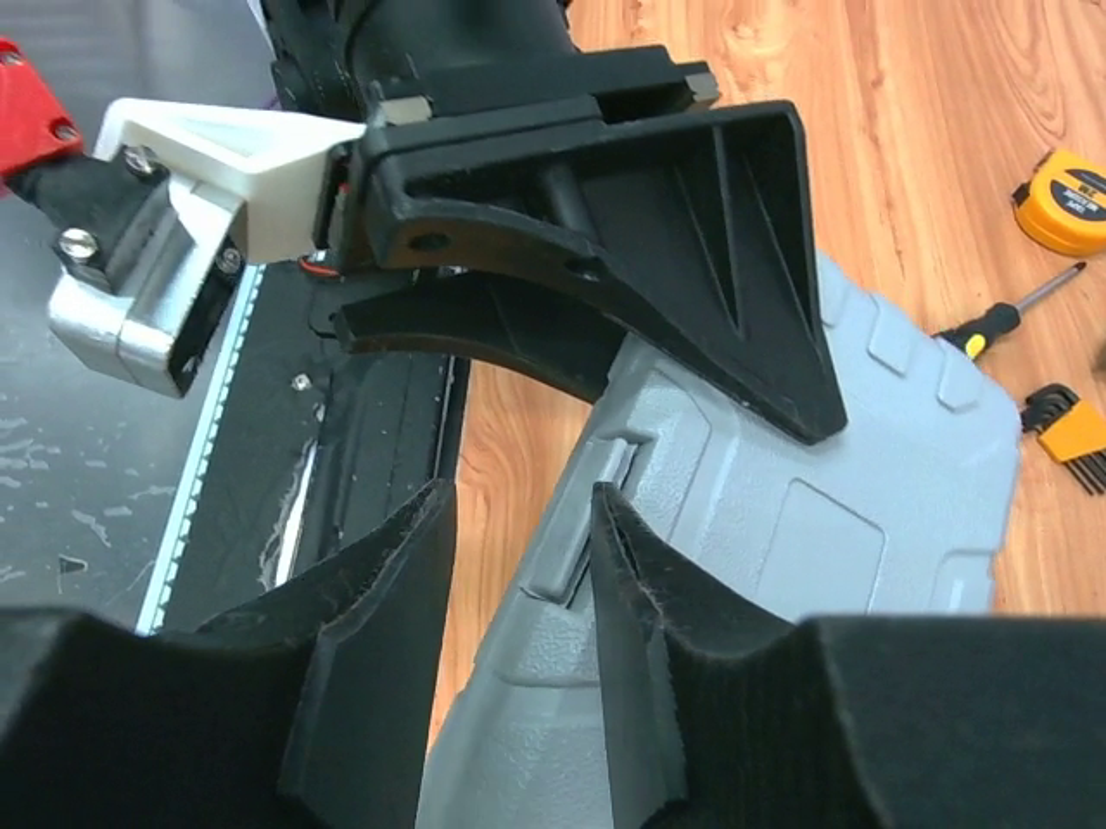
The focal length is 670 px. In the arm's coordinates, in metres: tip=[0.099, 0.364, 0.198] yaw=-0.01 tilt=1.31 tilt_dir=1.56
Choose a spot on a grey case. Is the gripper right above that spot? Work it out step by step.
Grey case: at (882, 518)
Where the gripper would land: (529, 621)
Error right in the picture ≈ 0.092 m
Error up in the picture ≈ 0.002 m
Picture right, in the arm's axes = (cos(yaw), sin(yaw)) = (cos(-0.01), sin(-0.01)) = (1.000, -0.010)
Picture up, in the arm's axes = (-sin(yaw), cos(yaw)) = (0.010, 1.000)
Move = error right × picture right + error up × picture up = 0.092 × (1.000, -0.010) + 0.002 × (0.010, 1.000) = (0.092, 0.001) m
New position = tip + move = (0.099, 0.364) + (0.092, 0.001) = (0.191, 0.365) m
Length of the move = √(0.092² + 0.001²) = 0.092 m
Lined up (within 0.02 m)? 0.092 ≥ 0.02, so no
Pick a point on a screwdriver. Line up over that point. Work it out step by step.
Screwdriver: at (980, 332)
Where the gripper would land: (529, 621)
Error right in the picture ≈ 0.242 m
Error up in the picture ≈ 0.146 m
Picture right, in the arm's axes = (cos(yaw), sin(yaw)) = (cos(-0.01), sin(-0.01)) = (1.000, -0.010)
Picture up, in the arm's axes = (-sin(yaw), cos(yaw)) = (0.010, 1.000)
Move = error right × picture right + error up × picture up = 0.242 × (1.000, -0.010) + 0.146 × (0.010, 1.000) = (0.243, 0.144) m
New position = tip + move = (0.099, 0.364) + (0.243, 0.144) = (0.342, 0.508) m
Length of the move = √(0.243² + 0.144²) = 0.282 m
Lined up already (within 0.02 m)? 0.282 ≥ 0.02, so no
